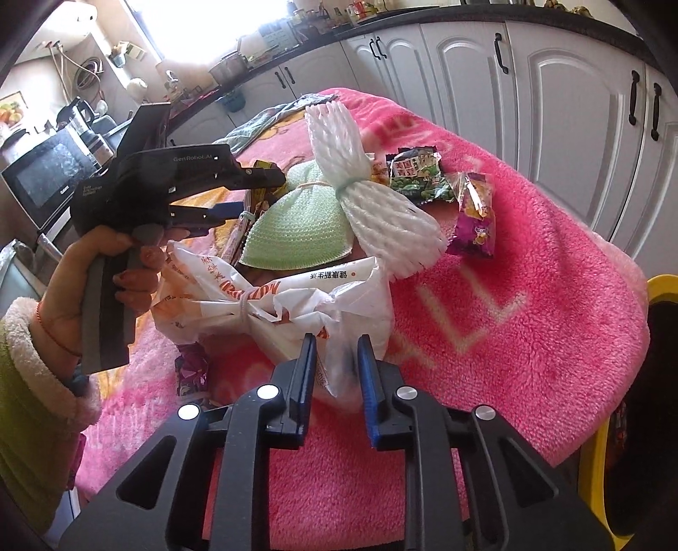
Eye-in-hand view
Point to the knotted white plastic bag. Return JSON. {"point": [293, 296]}
